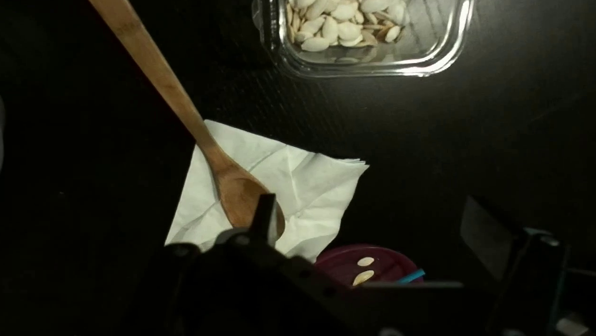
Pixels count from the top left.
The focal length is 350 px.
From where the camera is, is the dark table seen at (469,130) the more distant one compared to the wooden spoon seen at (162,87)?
Yes

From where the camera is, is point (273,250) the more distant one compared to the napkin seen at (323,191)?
No

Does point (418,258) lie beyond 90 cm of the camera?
No

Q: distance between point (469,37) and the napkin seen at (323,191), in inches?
It comes to 7.6 in.

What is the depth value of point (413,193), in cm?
Point (413,193) sits about 36.8 cm away.

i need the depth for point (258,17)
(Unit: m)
That's 0.260 m.

